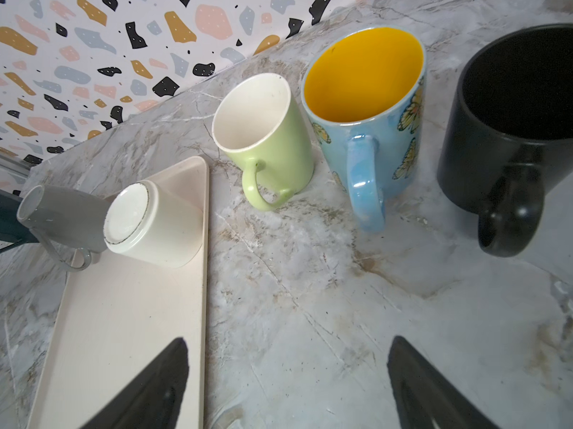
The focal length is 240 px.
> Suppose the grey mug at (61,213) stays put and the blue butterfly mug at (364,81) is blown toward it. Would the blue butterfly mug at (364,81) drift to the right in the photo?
no
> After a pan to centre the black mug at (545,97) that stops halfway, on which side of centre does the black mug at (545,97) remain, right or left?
right
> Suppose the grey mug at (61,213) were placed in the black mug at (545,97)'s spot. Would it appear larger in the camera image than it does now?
yes
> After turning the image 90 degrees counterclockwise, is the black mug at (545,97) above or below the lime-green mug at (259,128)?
above
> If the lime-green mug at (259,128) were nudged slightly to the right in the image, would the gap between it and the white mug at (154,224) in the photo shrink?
no
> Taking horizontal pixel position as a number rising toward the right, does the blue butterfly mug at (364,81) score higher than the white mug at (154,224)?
yes
